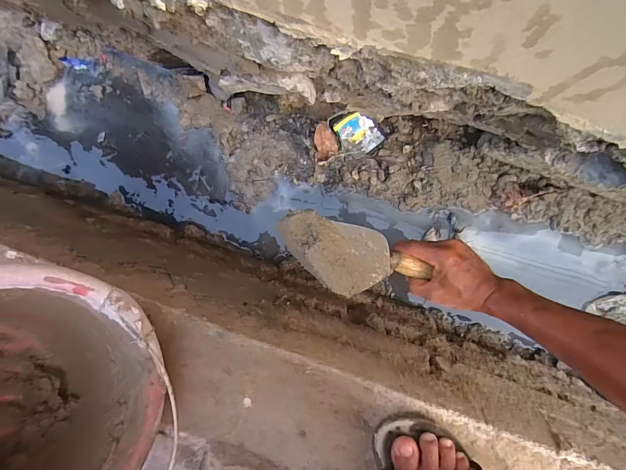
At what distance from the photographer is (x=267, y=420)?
0.42 m

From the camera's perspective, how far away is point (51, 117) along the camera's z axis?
2.540ft

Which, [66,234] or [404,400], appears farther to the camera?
[66,234]

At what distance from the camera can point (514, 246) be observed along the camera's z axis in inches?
28.42

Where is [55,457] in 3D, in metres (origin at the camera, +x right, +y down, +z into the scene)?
(-0.288, 0.248, 0.395)

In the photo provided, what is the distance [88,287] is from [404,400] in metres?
0.35

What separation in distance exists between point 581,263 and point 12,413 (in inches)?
36.61

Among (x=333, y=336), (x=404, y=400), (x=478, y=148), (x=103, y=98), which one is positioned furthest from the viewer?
(x=103, y=98)

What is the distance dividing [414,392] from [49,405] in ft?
1.38

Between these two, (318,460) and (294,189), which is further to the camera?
(294,189)

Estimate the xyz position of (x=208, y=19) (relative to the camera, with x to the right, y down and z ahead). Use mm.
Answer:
(-110, -226, 372)

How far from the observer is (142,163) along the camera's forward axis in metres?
0.77

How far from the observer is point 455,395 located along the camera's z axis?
0.43m

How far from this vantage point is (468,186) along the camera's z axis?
0.70 metres

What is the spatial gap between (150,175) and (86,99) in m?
0.21

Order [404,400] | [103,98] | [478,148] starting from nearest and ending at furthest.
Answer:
[404,400] → [478,148] → [103,98]

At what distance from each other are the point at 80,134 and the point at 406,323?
787 mm

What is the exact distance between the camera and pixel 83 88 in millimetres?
762

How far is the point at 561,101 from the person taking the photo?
1.023ft

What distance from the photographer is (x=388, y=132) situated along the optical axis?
715mm

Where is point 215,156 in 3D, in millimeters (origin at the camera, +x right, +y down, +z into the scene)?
(-208, -169, 756)

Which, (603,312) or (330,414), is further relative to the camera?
(603,312)

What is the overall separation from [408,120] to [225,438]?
62.8cm
